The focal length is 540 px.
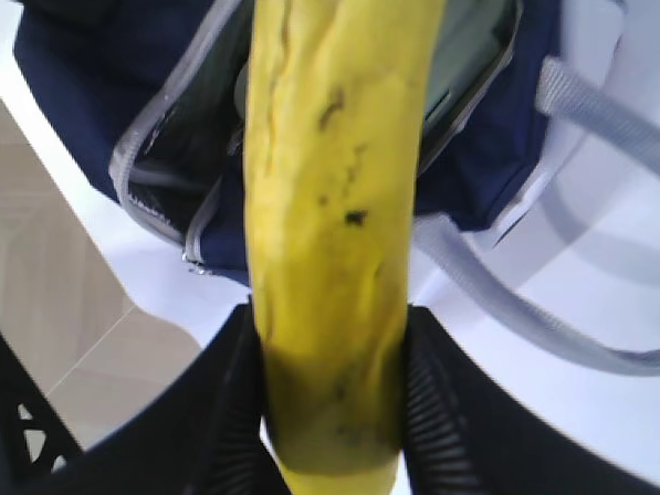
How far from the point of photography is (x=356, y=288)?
9.4 cm

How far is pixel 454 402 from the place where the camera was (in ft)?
0.262

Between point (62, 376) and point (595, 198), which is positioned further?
point (62, 376)

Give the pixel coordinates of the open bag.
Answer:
(79, 46)

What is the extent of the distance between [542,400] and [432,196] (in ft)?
0.428

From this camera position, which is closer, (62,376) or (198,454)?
(198,454)

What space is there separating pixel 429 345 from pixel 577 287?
0.756 ft

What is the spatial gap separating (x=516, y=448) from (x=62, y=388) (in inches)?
72.83

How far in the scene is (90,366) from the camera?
1635 mm

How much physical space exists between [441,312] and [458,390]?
23.9 centimetres

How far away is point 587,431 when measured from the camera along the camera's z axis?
0.956ft

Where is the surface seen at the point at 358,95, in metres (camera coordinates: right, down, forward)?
(0.004, -0.023, 0.082)

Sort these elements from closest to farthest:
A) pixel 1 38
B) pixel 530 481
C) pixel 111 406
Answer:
pixel 530 481
pixel 1 38
pixel 111 406

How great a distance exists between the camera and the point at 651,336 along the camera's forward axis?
11.07 inches

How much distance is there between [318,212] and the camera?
89mm

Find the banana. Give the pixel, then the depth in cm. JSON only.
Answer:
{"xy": [333, 145], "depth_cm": 8.4}

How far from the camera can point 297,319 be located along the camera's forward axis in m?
0.096

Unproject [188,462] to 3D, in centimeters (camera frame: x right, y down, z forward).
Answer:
(-1.7, 2.5, 6.6)

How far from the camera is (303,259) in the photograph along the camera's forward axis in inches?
3.63
